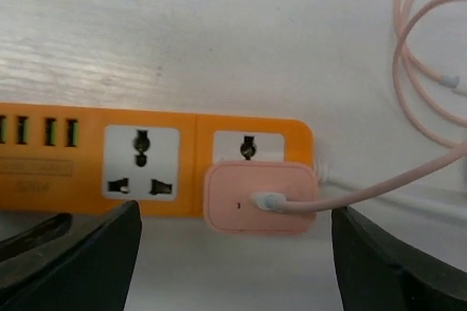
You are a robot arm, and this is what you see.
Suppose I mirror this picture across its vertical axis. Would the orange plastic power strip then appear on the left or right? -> Right.
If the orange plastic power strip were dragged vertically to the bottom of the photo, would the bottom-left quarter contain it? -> Yes.
